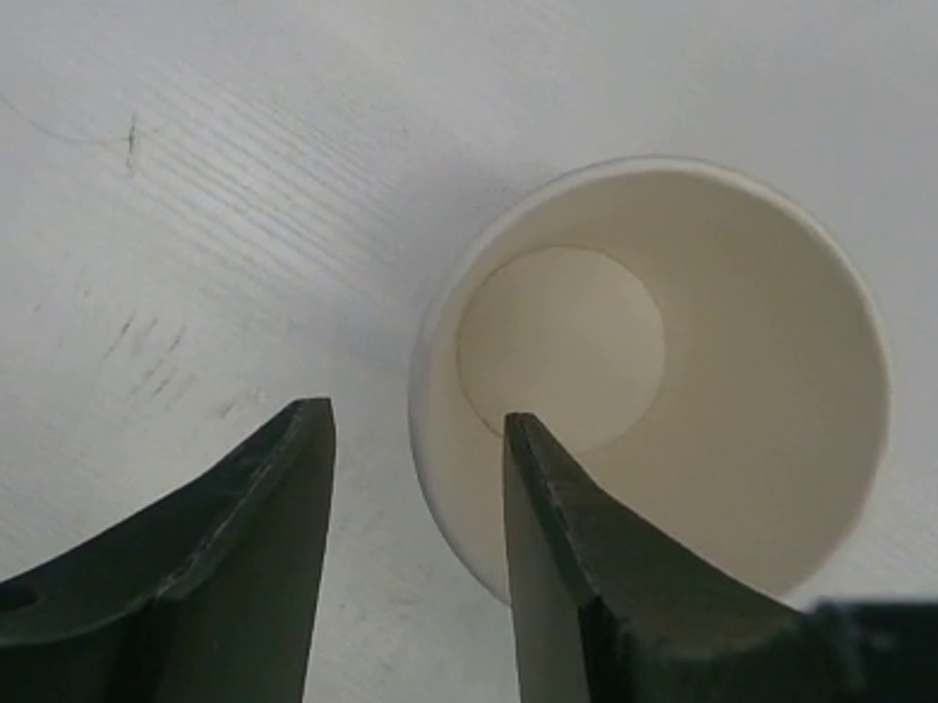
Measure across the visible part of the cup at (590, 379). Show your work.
Actual size ≈ 9.0 cm
Edge pixels: (410, 384), (885, 371)
Apparent size = √((885 − 410)² + (384 − 371)²) = 475 px
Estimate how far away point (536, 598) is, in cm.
9.5
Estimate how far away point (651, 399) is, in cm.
29.7
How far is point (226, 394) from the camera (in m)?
0.310
